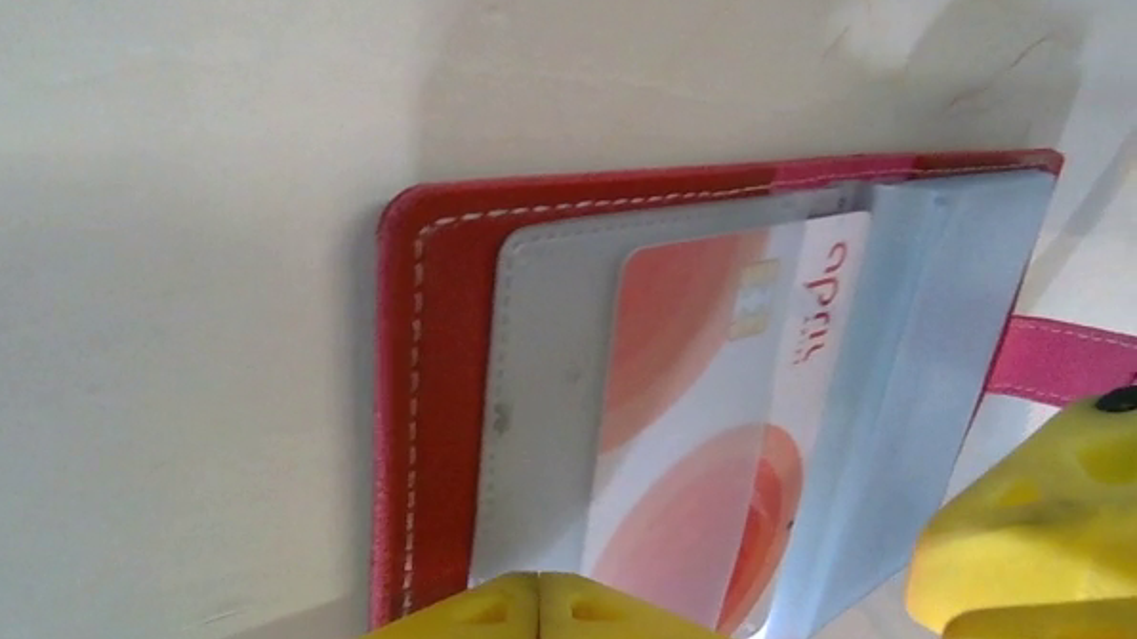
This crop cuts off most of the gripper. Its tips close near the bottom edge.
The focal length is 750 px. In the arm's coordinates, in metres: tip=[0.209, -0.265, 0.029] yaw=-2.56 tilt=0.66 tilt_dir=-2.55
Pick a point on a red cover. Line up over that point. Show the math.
Red cover: pixel (443, 233)
Where the gripper would land: (481, 556)
Gap right in the image ~ -0.006 m
Gap up in the image ~ 0.049 m
Image right, in the arm's axes = (cos(yaw), sin(yaw)) = (cos(-2.56), sin(-2.56)) = (-0.836, -0.549)
Image up, in the arm's axes = (-sin(yaw), cos(yaw)) = (0.549, -0.836)
Move = gap right * image right + gap up * image up = -0.006 * (-0.836, -0.549) + 0.049 * (0.549, -0.836) = (0.032, -0.038) m
New position = tip + move = (0.209, -0.265) + (0.032, -0.038) = (0.241, -0.303) m
Distance to move = sqrt(0.032**2 + (-0.038)**2) = 0.050 m
Already lined up (within 0.02 m)? 0.050 >= 0.02, so no
